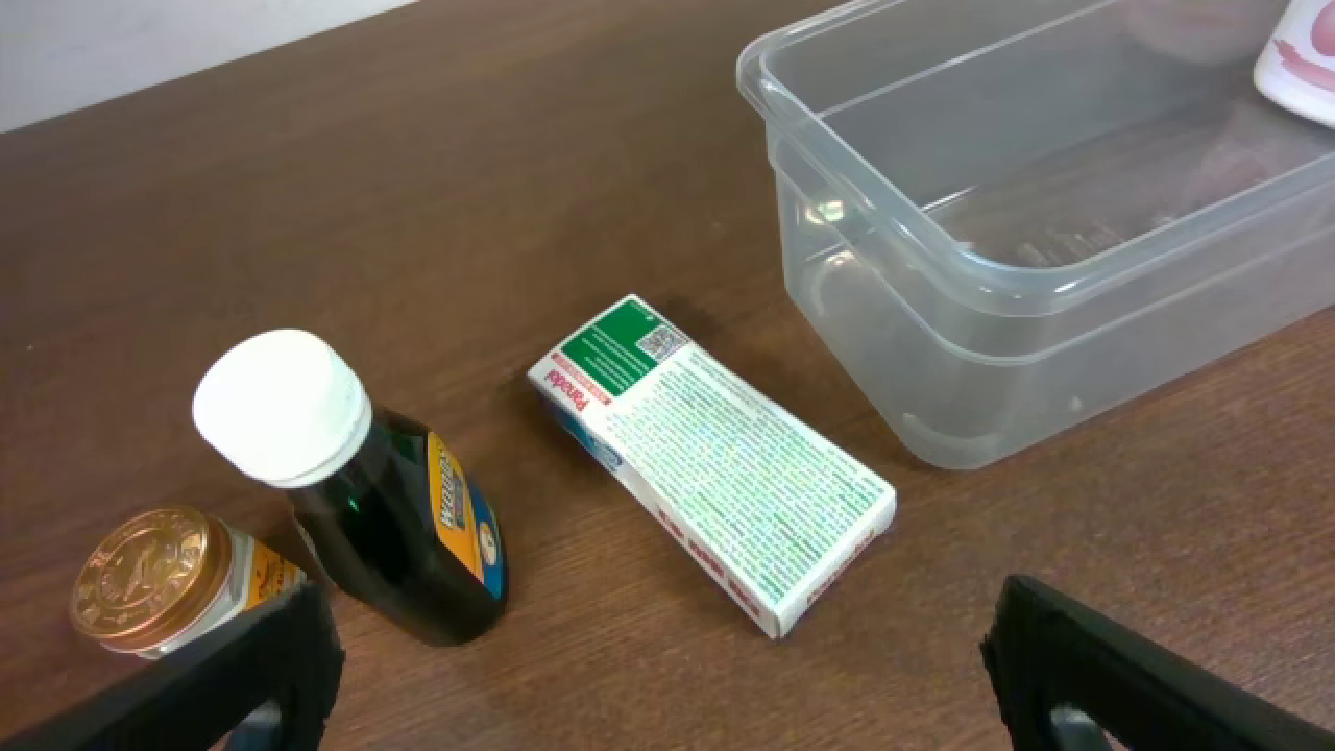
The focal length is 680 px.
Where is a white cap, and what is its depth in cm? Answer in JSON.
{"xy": [280, 395], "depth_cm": 13.7}
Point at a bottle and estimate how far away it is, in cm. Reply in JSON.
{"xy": [397, 520], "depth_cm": 16.3}
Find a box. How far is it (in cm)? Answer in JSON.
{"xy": [766, 501], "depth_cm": 19.8}
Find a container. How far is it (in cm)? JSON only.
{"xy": [1058, 195], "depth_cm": 29.2}
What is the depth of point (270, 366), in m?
0.141
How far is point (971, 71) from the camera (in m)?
0.262
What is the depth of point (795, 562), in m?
0.187
